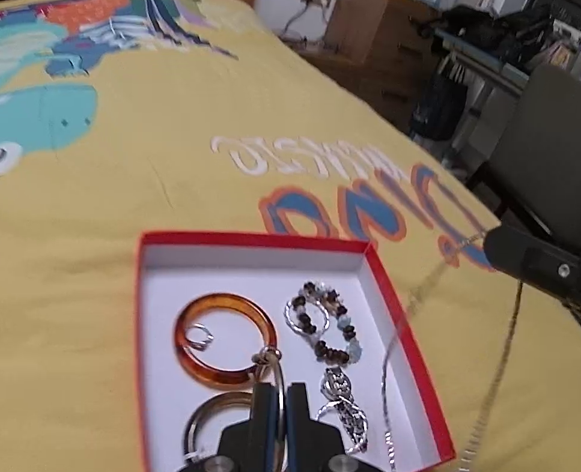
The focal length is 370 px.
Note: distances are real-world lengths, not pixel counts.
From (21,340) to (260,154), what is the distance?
359mm

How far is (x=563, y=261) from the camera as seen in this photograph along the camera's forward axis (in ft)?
0.378

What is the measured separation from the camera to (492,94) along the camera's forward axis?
1.631 meters

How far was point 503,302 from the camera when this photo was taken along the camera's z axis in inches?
15.63

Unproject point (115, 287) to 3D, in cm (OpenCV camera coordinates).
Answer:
(-13.8, 3.7, 26.6)

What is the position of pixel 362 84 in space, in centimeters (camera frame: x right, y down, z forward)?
(34.3, -73.6, 165.5)

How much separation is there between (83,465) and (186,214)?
24.0 centimetres

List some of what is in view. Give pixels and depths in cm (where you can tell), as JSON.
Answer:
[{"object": "yellow dinosaur bedspread", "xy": [15, 313], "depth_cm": 22.3}, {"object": "amber bangle", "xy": [222, 338]}, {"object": "beaded bracelet", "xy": [322, 317]}, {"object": "red box", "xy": [257, 241], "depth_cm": 30.5}, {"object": "thin necklace chain", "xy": [509, 338]}, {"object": "grey bangle", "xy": [208, 420]}]

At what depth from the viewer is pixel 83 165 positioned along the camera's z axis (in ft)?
1.214

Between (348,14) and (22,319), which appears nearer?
(22,319)

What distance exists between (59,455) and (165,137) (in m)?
0.392

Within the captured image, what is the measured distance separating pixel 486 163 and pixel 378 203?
0.851 meters

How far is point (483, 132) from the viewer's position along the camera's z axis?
1.711m

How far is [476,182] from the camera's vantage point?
1.138 meters

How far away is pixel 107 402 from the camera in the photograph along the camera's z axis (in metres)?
0.202

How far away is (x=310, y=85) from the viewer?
32.16 inches

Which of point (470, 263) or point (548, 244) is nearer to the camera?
point (548, 244)

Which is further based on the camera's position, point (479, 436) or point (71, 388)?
point (479, 436)
